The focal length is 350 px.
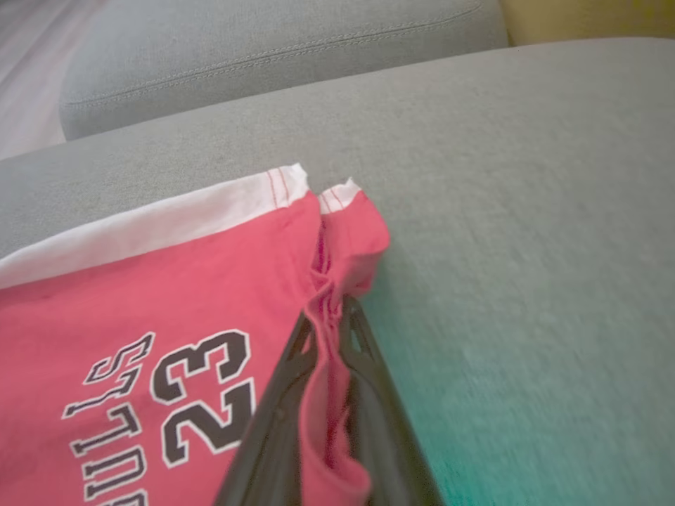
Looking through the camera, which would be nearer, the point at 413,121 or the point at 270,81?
the point at 413,121

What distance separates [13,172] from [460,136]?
0.32 metres

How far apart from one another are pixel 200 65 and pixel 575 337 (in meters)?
0.43

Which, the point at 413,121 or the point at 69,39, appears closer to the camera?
the point at 413,121

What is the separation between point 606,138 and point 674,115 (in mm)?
46

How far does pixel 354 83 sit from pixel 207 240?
6.64 inches

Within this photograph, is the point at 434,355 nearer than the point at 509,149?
Yes

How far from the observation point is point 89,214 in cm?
20.1

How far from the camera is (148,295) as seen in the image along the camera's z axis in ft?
0.44

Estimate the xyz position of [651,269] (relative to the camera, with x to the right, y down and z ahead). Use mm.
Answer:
(121, 6, 133)

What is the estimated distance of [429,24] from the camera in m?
0.37

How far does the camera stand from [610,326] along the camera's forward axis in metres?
0.12

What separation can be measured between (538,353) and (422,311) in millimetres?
42

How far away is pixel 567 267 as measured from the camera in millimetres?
138

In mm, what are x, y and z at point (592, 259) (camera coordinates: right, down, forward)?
(101, 3, 139)

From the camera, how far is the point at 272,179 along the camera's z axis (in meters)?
0.16

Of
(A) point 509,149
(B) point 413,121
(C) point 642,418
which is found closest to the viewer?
(C) point 642,418

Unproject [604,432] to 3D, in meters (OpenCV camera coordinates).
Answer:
(0.084, 0.056, 0.104)

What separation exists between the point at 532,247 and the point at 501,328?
4.1cm

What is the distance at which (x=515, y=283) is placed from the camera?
0.14 m

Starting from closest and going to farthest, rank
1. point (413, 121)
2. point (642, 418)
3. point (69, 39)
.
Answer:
1. point (642, 418)
2. point (413, 121)
3. point (69, 39)

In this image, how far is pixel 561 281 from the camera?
0.442 ft

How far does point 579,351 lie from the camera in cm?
11.9
